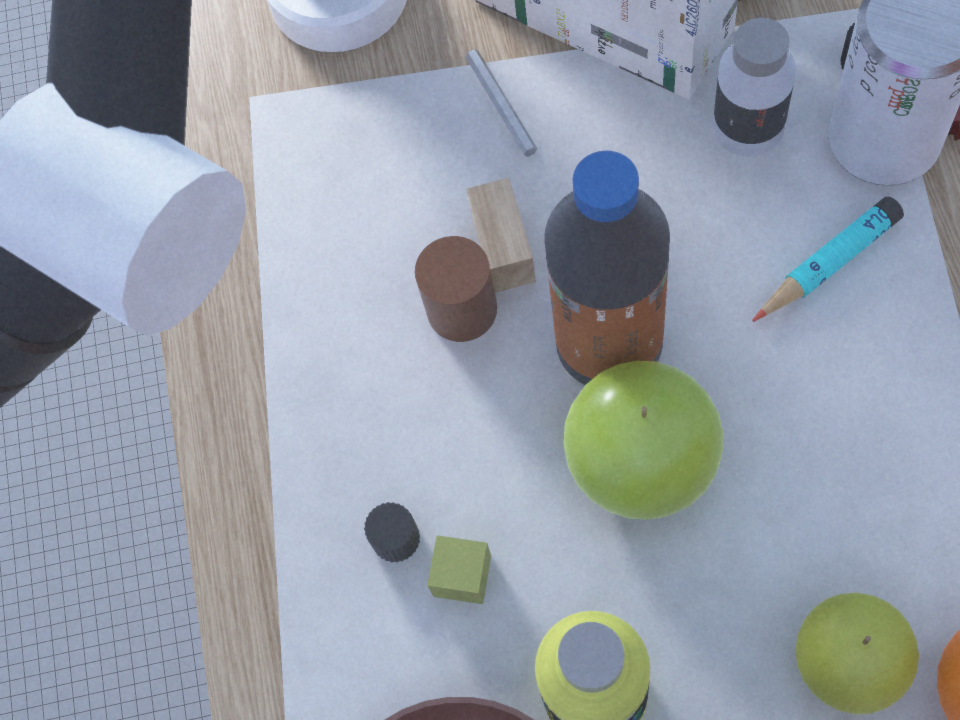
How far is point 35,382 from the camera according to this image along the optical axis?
1620 millimetres

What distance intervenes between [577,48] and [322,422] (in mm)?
286

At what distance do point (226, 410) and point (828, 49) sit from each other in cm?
42.6

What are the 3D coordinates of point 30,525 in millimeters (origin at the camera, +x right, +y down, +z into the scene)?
(-483, 178, 1558)

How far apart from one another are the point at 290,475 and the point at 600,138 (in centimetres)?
27.7

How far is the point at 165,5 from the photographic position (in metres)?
0.55

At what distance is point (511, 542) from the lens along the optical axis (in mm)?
793

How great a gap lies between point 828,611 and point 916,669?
0.05 metres

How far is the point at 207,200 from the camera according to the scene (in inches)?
20.96

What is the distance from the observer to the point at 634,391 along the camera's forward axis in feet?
2.42

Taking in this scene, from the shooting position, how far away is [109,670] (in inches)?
58.69

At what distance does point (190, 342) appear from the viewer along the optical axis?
0.86m

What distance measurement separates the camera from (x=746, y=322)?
829mm

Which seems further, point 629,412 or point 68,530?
point 68,530

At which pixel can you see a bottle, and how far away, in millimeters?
(607, 268), 688 millimeters

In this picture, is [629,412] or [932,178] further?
[932,178]

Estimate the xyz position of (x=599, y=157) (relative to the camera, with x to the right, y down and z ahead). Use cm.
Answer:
(5.5, -9.2, 66.1)
